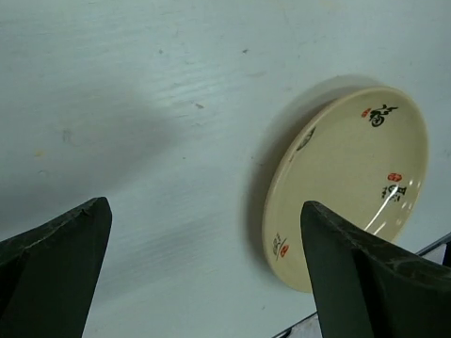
Question: Quick one: is the cream plate @ (351, 181) leftward of the tool tip?
Answer: No.

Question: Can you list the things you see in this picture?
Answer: A cream plate with small painted decorations, a pale tabletop, and two dark gripper fingers.

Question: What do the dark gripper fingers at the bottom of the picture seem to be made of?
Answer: Black plastic or rubber

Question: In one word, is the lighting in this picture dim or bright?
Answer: Dim

